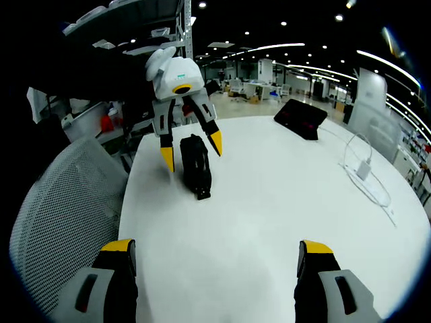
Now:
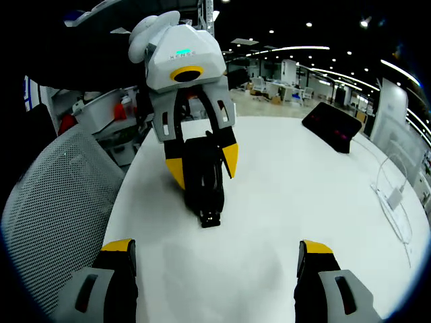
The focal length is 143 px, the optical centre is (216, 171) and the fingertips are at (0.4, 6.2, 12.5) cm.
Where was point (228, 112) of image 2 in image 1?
[210, 111]
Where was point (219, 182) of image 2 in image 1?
[207, 166]
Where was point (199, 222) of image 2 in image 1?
[194, 196]
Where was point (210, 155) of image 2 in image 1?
[199, 146]
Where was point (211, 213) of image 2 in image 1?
[203, 188]
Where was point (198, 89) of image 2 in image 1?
[188, 98]
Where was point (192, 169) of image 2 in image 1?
[187, 154]
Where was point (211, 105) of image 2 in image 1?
[198, 108]
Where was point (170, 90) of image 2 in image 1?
[169, 99]
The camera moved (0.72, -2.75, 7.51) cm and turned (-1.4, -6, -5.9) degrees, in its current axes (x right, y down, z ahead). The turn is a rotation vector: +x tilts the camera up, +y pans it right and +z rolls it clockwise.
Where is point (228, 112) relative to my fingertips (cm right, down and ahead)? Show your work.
In image 1: (210, 111)
Lens distortion: small
Without the rotation = (210, 111) rotated by (1.4, 6, 5.9) degrees = (231, 107)
Disparity in y = 107 - 112 = -5 px, too small to triangulate
Estimated depth: about 15.8 cm
Right of the camera: about 1.4 cm
Down from the camera: about -6.9 cm
From the fingertips = (right, down, depth) - fingertips = (1.4, -6.9, 15.8) - (0.4, 6.2, 12.5) = (1.0, -13.1, 3.3) cm
Between the fingers? no
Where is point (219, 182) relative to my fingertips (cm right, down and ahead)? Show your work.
In image 1: (207, 166)
Lens distortion: small
Without the rotation = (207, 166) rotated by (1.4, 6, 5.9) degrees = (223, 162)
Disparity in y = 162 - 182 = -20 px
Pixels from centre = 162 - 171 = -9 px
Depth = (focal length * move down - pixels from centre * move ahead) / disparity = (143 * (-2.75) - (-9) * 7.51) / (-20) = (-393.25 - (-67.59)) / (-20) = -325.66 / (-20) = 16.3 cm
Right of the camera = (x - centre x) * depth / focal length = (219 - 216) * 16.3 / 143 = 0.3 cm
Down from the camera = (y - centre y) * depth / focal length = (182 - 171) * 16.3 / 143 = 1.3 cm
From the fingertips = (right, down, depth) - fingertips = (0.3, 1.3, 16.3) - (0.4, 6.2, 12.5) = (-0.1, -4.9, 3.8) cm
Between the fingers? no
